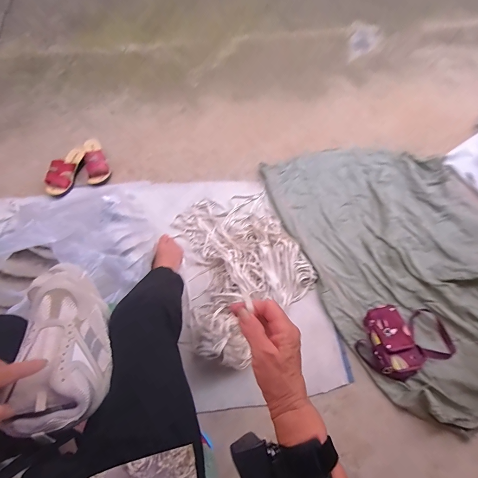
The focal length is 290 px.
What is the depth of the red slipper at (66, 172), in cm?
105.0
